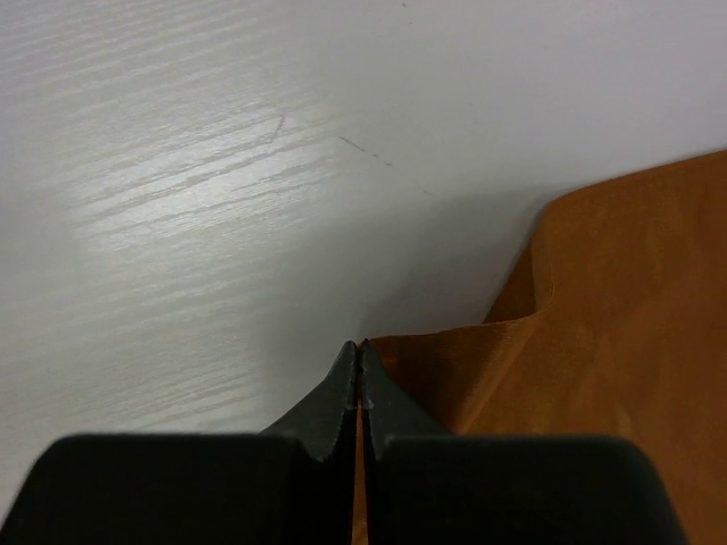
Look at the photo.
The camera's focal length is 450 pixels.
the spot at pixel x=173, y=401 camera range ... 0.155 meters
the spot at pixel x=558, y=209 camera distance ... 0.156 meters
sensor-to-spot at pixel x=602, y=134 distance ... 0.159 meters
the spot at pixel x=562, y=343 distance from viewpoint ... 0.165 meters
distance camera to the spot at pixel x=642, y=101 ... 0.159 meters
